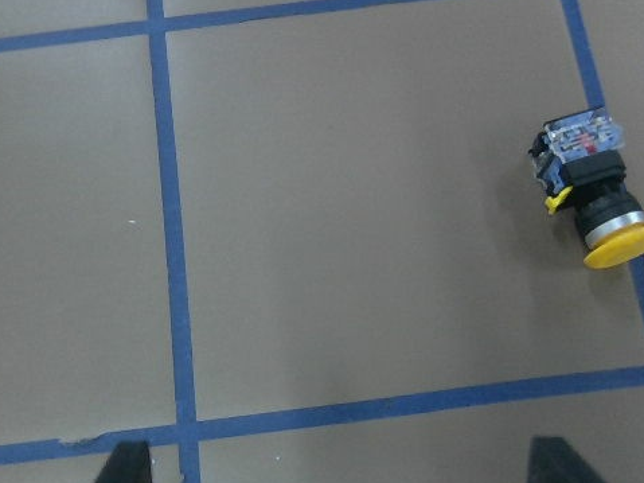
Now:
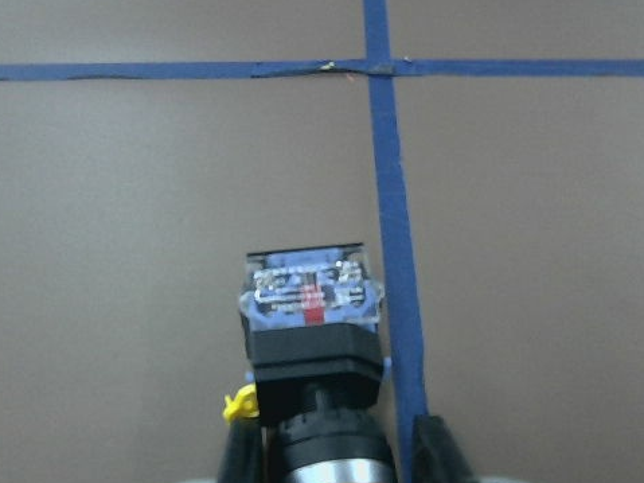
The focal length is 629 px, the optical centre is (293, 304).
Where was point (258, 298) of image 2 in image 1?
[560, 145]
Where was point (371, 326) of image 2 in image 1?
[619, 149]
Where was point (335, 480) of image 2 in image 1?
[622, 224]
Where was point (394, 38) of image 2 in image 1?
out of view
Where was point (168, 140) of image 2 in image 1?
[442, 45]
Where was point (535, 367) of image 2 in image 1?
out of view
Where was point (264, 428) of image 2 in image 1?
[562, 210]
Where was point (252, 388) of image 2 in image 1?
[559, 191]
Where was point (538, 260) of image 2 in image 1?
out of view
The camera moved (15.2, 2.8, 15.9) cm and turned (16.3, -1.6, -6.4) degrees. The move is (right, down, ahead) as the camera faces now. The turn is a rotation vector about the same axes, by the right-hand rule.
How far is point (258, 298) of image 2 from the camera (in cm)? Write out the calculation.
Same point in image 1: (560, 145)
Lens distortion: small
With the camera's turn undone = (560, 145) rotated by (-16.3, 1.6, 6.4) degrees = (580, 357)
Disparity in x = 580 − 258 = 322 px
Pixels from centre = 580 − 293 = 287 px
Depth = (focal length × move right − pixels from centre × move ahead) ÷ disparity = (629 × 15.2 − 287 × 15.9) ÷ 322 = (9560.8 − 4563.3) ÷ 322 = 4997.5 ÷ 322 = 15.5 cm
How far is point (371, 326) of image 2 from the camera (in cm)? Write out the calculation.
Same point in image 1: (619, 149)
Lens distortion: small
With the camera's turn undone = (619, 149) rotated by (-16.3, 1.6, 6.4) degrees = (640, 368)
Disparity in x = 640 − 371 = 269 px
Pixels from centre = 640 − 293 = 347 px
Depth = (focal length × move right − pixels from centre × move ahead) ÷ disparity = (629 × 15.2 − 347 × 15.9) ÷ 269 = (9560.8 − 5517.3) ÷ 269 = 4043.5 ÷ 269 = 15.0 cm
